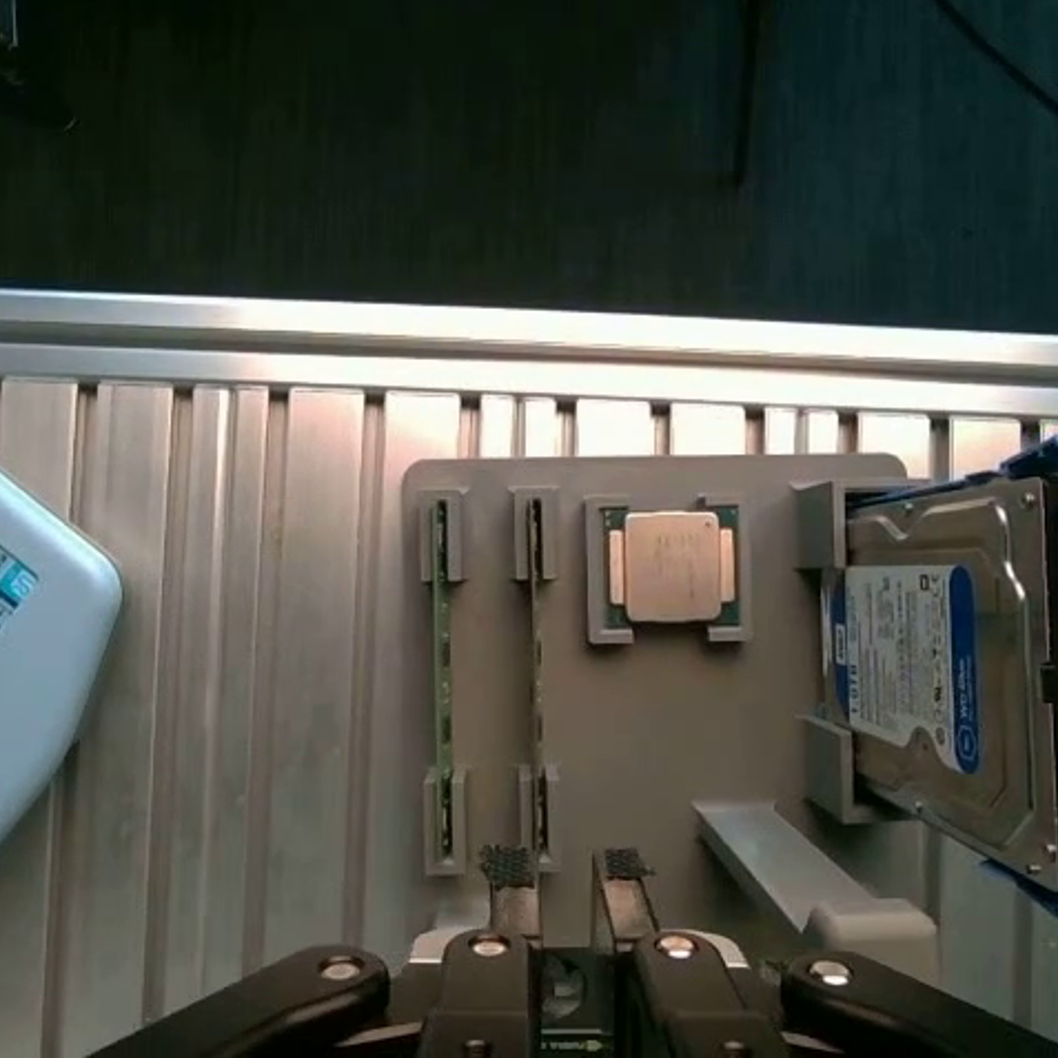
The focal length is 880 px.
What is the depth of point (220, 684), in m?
0.355
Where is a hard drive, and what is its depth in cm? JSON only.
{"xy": [985, 593], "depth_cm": 23.4}
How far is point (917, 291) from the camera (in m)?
1.242
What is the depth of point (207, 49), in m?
1.209
